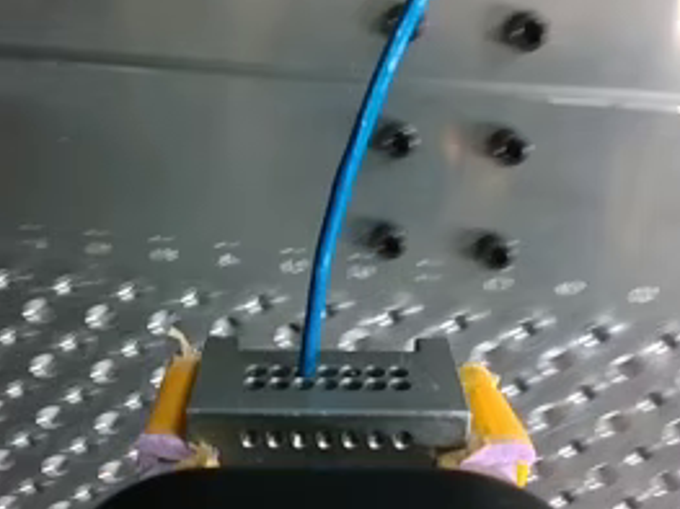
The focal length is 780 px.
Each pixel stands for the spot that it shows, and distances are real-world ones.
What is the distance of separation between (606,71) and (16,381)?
0.664 ft

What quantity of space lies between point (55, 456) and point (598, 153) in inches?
7.86

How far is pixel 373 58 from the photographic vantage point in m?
0.20

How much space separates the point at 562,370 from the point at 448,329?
3.6cm

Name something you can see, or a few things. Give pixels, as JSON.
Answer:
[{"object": "blue cable", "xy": [345, 197]}, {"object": "grey metal connector", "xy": [324, 394]}]

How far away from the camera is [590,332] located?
230 mm

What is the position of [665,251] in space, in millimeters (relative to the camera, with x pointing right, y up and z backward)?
(90, 1, -219)

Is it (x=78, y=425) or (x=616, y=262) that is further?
(x=78, y=425)

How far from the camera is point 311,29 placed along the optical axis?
204mm

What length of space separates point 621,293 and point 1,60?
185 mm

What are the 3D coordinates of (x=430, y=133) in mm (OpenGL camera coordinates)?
(24, 33, -211)

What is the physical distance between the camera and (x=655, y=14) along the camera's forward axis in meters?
0.20

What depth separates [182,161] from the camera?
220 mm

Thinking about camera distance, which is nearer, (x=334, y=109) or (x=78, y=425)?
(x=334, y=109)

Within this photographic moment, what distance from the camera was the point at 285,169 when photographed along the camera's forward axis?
219 millimetres

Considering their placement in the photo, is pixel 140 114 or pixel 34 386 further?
pixel 34 386

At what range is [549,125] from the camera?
20.8 cm

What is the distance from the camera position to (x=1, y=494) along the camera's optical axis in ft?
0.90
